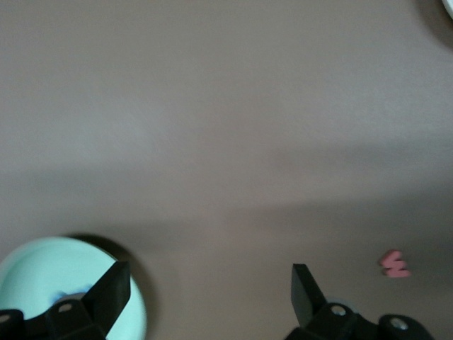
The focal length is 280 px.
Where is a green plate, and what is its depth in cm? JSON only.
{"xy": [42, 283], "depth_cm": 36.9}
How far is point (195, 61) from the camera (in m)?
0.333
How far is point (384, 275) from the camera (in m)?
0.350
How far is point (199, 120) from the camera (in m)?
0.340
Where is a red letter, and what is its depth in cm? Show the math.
Location: (395, 263)
Endpoints: (387, 252), (399, 277)
Size in the image = sqrt((399 - 387)^2 + (277 - 252)^2) = 28 px
Real size ≈ 3.5 cm
Depth = focal length * real size / size in the image = 280 * 3.5 / 28 = 35.0 cm
